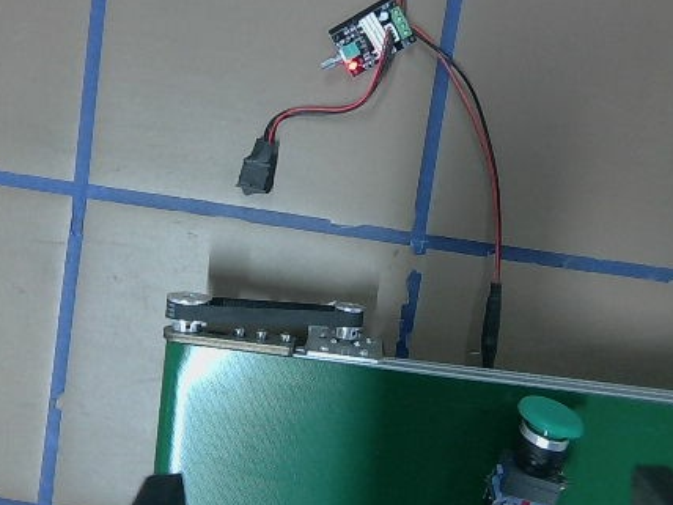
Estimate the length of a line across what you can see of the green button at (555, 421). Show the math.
Physical size ~ 3.9 cm
Endpoints: (519, 403), (580, 434)
Size in the image = sqrt((580 - 519)**2 + (434 - 403)**2) = 68 px
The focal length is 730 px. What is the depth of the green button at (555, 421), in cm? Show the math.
Depth = focal length * physical size / size in the image = 730 * 3.9 / 68 = 41.9 cm
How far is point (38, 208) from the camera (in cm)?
51.3
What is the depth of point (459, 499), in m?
0.439
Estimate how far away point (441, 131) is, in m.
0.501
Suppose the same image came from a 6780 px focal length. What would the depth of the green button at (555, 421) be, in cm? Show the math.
Depth = focal length * physical size / size in the image = 6780 * 3.9 / 68 = 388.9 cm
